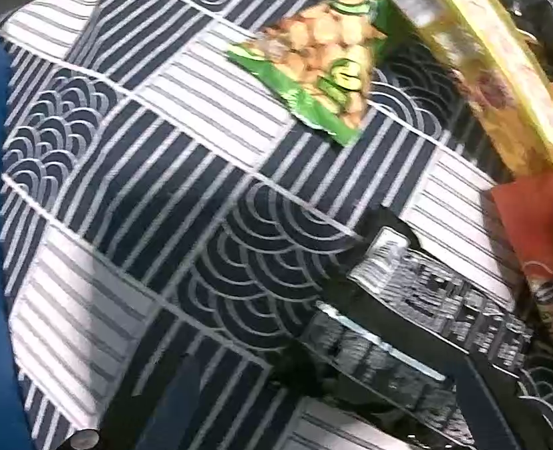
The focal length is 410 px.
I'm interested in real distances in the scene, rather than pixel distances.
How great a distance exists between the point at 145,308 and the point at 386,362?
10.0 cm

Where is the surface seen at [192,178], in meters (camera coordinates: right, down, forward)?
(-0.039, -0.021, 0.184)

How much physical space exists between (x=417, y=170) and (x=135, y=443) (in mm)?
183

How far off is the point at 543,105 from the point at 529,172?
0.120 ft

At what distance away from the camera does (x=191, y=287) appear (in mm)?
169

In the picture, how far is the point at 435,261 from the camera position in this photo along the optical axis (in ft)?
0.548

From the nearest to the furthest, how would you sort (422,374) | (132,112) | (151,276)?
(422,374)
(151,276)
(132,112)

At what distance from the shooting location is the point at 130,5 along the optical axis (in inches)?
8.19

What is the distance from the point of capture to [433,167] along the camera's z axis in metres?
0.205

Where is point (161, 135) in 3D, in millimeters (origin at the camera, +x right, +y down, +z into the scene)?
(-55, -43, 187)

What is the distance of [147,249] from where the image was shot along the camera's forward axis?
0.171 meters

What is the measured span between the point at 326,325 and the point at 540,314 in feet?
0.360

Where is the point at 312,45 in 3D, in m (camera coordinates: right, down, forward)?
(0.015, -0.084, 0.179)

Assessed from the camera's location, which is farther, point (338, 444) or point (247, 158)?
point (247, 158)

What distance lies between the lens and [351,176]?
0.199m

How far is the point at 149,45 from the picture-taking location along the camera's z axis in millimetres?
203

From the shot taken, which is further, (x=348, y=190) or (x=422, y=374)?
(x=348, y=190)

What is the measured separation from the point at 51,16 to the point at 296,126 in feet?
0.602

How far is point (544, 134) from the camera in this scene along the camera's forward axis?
0.155 m

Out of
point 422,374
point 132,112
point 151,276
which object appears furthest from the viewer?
point 132,112

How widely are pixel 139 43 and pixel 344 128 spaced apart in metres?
0.123

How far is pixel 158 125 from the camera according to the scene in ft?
0.619
